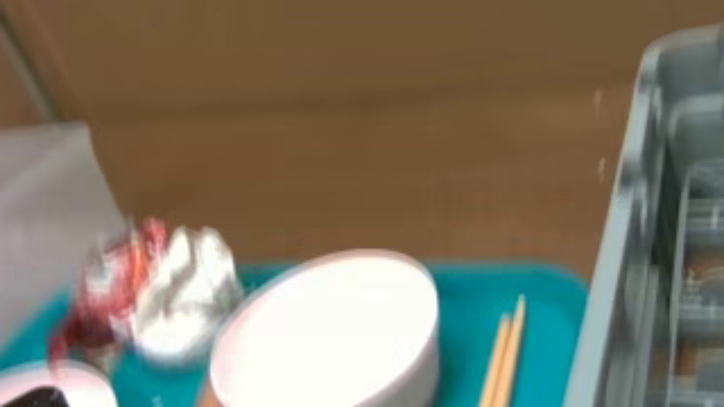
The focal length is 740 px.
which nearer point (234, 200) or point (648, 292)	point (648, 292)
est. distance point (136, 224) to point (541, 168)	37.2 cm
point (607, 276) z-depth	25.9 cm
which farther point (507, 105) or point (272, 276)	point (507, 105)
